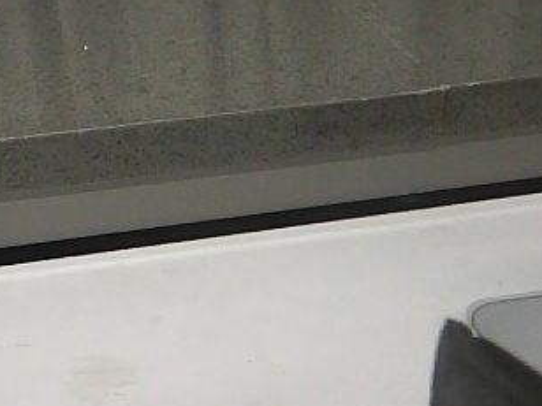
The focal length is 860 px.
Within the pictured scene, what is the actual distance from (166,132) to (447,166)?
216 millimetres

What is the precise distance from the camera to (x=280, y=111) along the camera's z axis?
0.570 m

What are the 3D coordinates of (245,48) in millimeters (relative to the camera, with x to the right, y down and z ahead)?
(-20, -120, 669)

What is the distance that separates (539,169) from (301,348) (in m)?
0.269

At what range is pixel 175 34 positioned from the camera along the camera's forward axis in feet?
2.297

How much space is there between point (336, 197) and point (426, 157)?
70 mm

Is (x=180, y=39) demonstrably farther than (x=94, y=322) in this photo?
Yes

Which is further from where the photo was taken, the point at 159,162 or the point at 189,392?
the point at 159,162

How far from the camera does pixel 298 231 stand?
61.7 centimetres

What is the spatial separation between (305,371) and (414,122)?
0.202 meters

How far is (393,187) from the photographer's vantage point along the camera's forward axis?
2.103ft

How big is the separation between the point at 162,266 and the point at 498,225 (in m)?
0.239

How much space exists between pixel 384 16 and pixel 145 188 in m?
0.271

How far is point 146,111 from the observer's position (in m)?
0.564

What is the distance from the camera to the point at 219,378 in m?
0.483

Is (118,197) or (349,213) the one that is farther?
(349,213)

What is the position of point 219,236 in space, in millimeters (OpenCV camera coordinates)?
(-37, 24, 613)

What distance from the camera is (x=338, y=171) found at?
620mm

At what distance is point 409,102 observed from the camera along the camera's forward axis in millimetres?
592

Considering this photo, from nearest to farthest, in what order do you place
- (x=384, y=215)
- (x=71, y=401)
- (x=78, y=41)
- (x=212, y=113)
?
(x=71, y=401), (x=212, y=113), (x=384, y=215), (x=78, y=41)

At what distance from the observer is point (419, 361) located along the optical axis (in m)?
0.498

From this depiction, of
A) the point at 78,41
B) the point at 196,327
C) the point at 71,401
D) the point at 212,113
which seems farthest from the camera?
the point at 78,41

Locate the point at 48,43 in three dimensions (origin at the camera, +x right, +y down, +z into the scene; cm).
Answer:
(-18.0, -13.0, 68.4)
